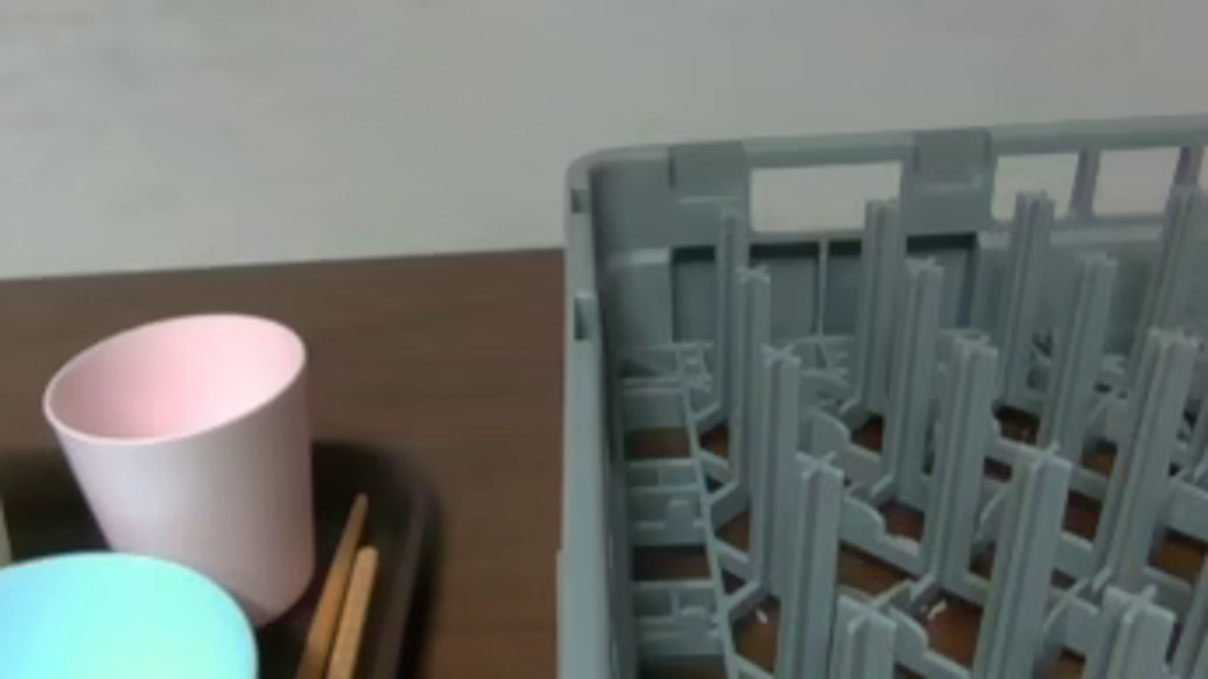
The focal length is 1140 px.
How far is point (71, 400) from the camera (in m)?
0.34
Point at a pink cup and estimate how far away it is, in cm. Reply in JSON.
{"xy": [176, 400], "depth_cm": 37.6}
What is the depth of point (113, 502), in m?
0.34
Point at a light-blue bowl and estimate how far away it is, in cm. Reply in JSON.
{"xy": [82, 656], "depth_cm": 33.5}
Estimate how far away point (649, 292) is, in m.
0.47
